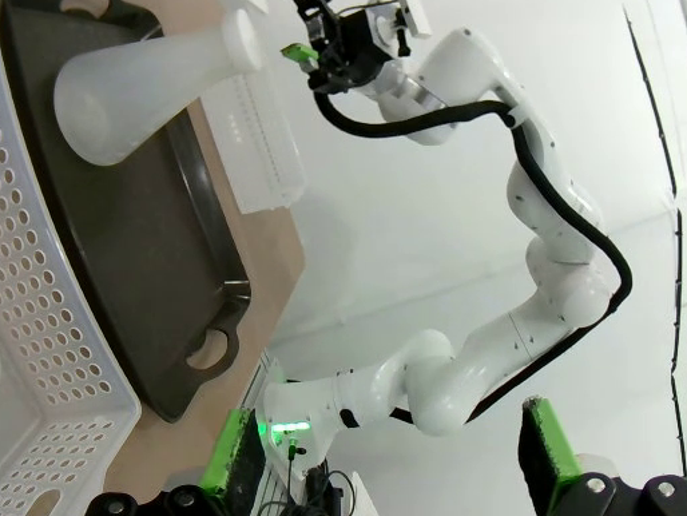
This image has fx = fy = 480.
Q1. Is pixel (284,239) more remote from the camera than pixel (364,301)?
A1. No

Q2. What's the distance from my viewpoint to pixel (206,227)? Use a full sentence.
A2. Pixel (206,227) is at a depth of 61 cm.

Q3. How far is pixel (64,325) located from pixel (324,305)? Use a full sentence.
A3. The actual distance between pixel (64,325) and pixel (324,305) is close to 102 cm.

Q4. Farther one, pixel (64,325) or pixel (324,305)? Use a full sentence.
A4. Of the pair pixel (64,325) and pixel (324,305), the one farther out is pixel (324,305).

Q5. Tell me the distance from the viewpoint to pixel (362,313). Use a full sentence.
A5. Along the camera's viewing axis, pixel (362,313) is 127 cm out.

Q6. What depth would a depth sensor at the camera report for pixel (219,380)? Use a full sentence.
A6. From the look of it, pixel (219,380) is 59 cm from the camera.

